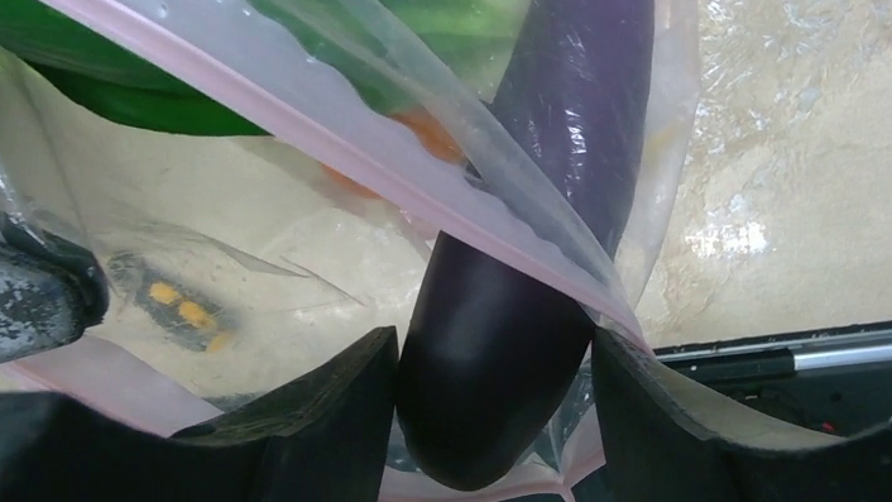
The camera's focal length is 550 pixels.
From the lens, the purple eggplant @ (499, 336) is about 5 inches away.
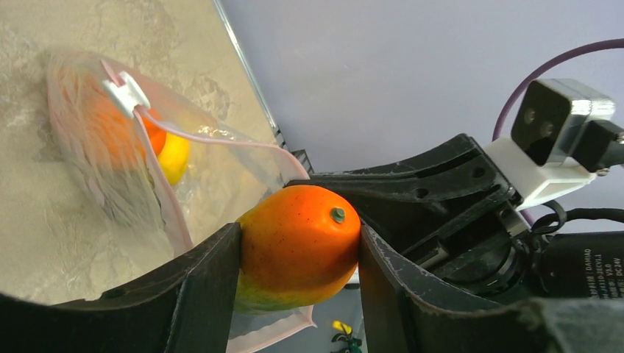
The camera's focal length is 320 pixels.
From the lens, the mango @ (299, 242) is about 5 inches away.
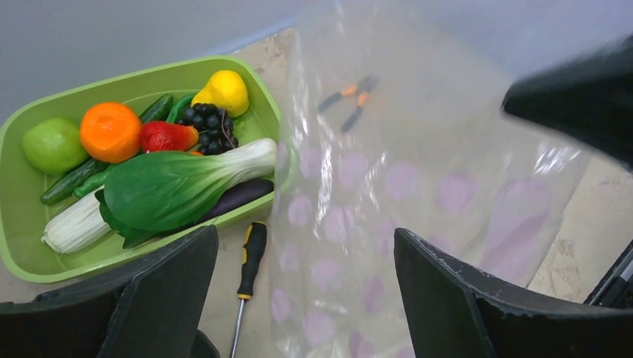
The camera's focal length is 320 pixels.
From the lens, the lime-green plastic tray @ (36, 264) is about 14 inches away.
